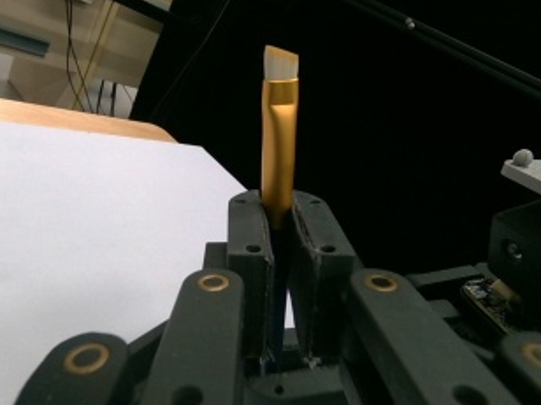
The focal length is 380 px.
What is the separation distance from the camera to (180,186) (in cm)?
45.3

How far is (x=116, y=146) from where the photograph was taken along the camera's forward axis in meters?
0.448

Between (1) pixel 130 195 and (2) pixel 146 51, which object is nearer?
(1) pixel 130 195

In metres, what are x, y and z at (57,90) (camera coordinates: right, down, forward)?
(-0.914, -0.483, 1.548)

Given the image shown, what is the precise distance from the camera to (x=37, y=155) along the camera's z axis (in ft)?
1.131

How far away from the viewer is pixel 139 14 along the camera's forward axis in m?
1.506

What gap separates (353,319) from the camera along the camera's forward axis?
0.240 feet

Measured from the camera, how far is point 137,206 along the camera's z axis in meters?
0.367

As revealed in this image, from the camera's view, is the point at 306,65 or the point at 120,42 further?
the point at 120,42

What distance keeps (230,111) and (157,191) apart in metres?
1.090

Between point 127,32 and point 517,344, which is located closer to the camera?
point 517,344

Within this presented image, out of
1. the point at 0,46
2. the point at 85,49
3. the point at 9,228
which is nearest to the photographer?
the point at 9,228

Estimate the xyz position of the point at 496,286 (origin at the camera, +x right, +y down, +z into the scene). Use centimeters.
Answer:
(8.9, 3.4, 16.0)

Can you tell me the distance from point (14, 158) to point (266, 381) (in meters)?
0.318

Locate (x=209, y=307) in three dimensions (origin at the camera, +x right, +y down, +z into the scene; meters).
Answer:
(-0.010, 0.018, 0.064)

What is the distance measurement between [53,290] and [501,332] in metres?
0.240

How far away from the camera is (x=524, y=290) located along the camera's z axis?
148 mm

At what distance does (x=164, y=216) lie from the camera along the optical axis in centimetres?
37.7

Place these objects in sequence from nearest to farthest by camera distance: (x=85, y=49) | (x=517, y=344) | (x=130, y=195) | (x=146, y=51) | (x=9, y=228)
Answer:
(x=517, y=344)
(x=9, y=228)
(x=130, y=195)
(x=85, y=49)
(x=146, y=51)

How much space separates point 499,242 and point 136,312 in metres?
0.217

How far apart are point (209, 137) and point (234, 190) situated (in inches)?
40.57

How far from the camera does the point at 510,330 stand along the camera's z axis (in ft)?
0.469

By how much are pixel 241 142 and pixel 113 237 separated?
114.7cm
